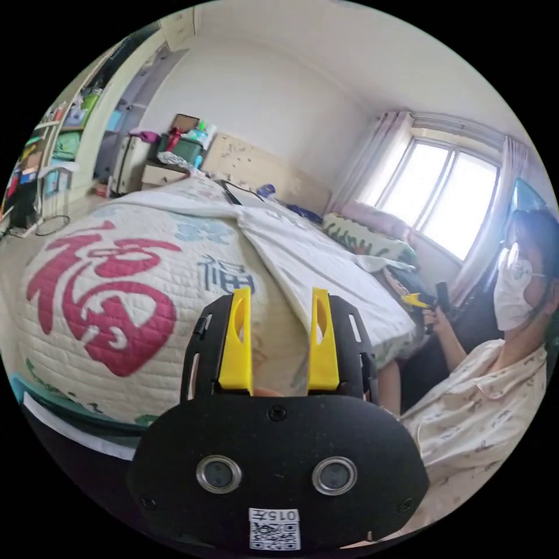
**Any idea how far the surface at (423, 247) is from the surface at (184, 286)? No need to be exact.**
Roughly 96 in.

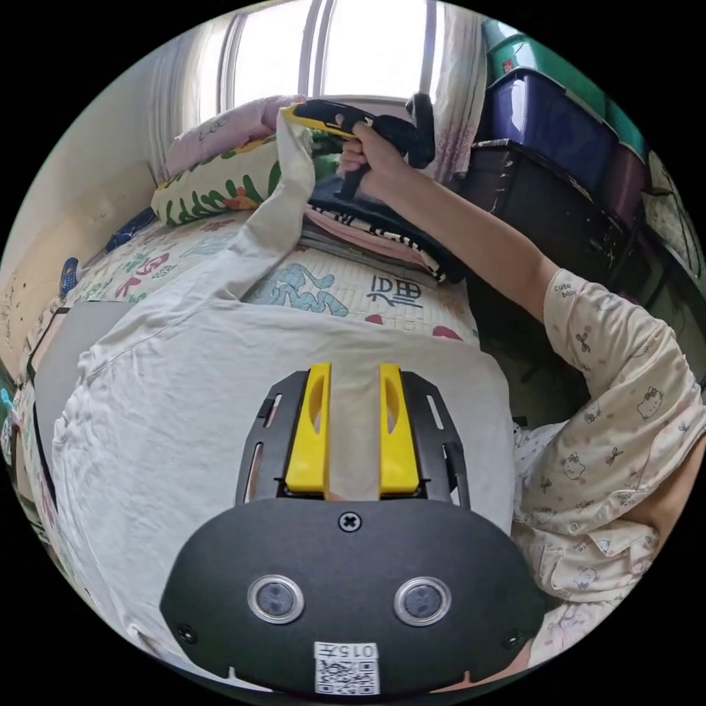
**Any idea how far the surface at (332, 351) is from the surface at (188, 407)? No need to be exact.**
Roughly 9 in.

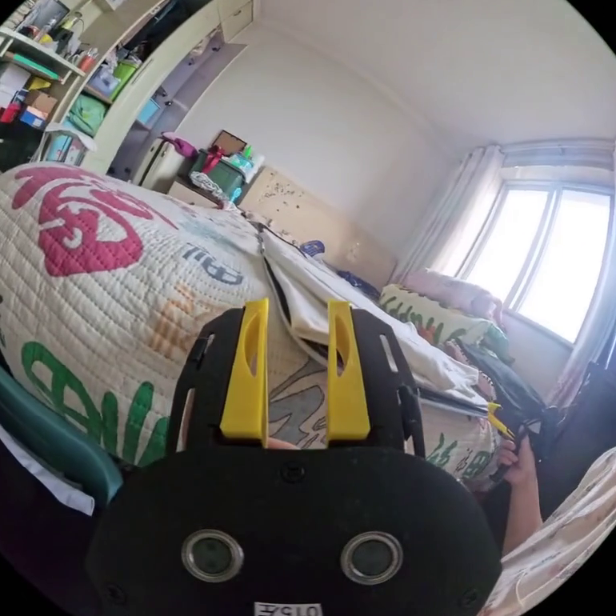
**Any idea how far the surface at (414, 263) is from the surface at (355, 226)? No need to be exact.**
Roughly 40 in.

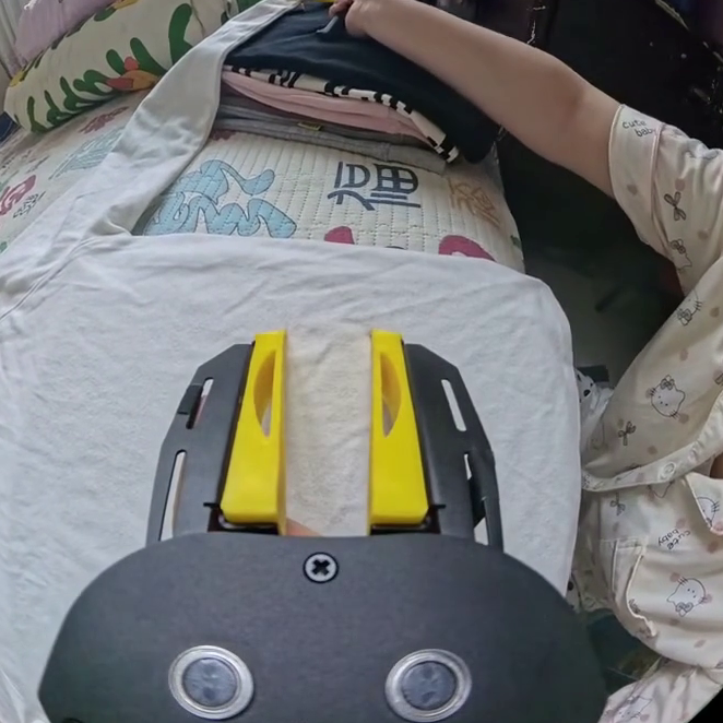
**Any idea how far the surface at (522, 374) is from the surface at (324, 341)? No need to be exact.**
Roughly 7 in.

